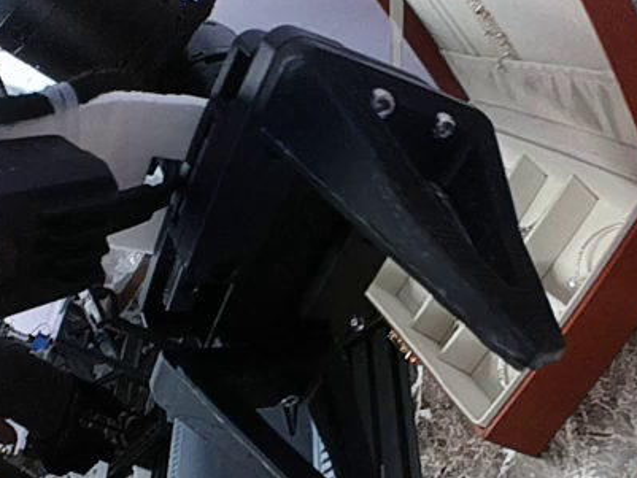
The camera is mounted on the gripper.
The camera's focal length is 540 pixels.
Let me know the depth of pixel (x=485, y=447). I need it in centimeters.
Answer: About 34.1 cm.
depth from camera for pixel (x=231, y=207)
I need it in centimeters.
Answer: About 13.5 cm.
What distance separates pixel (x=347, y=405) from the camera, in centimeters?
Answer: About 15.8 cm.
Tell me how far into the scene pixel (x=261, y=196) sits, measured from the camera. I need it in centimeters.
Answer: About 13.8 cm.
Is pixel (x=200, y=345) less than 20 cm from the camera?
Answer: Yes.
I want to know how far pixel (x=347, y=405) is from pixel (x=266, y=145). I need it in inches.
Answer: About 3.2 in.
